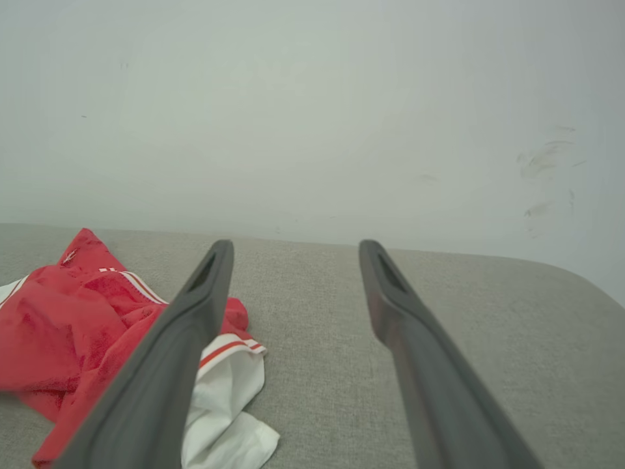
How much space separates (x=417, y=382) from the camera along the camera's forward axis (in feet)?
0.223

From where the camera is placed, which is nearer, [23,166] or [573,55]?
[573,55]

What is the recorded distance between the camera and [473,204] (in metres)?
0.588

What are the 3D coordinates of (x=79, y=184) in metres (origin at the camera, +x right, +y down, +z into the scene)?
(-0.486, -0.106, 0.629)

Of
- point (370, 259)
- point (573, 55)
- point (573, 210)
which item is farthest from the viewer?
point (573, 210)

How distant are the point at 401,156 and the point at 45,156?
70.9cm

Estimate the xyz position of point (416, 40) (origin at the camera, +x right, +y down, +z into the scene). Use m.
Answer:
(0.161, -0.300, 0.491)

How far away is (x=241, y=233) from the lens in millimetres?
646

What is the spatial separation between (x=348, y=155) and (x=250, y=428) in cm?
46.4

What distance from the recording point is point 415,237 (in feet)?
2.036

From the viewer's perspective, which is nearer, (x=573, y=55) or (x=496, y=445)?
(x=496, y=445)

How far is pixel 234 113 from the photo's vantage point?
0.551 metres

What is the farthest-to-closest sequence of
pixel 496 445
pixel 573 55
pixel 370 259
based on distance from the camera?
pixel 573 55
pixel 370 259
pixel 496 445

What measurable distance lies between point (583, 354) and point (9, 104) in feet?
3.160

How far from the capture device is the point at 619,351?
0.974ft

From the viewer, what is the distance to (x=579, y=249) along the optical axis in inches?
23.89

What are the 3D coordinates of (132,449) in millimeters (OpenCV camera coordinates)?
(-30, 36, 51)

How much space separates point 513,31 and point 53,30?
30.18 inches

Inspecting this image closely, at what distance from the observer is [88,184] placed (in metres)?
0.627

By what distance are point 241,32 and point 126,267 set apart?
405mm

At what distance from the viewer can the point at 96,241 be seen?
394 millimetres

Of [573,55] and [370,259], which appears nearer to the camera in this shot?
[370,259]

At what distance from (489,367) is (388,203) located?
36.9cm
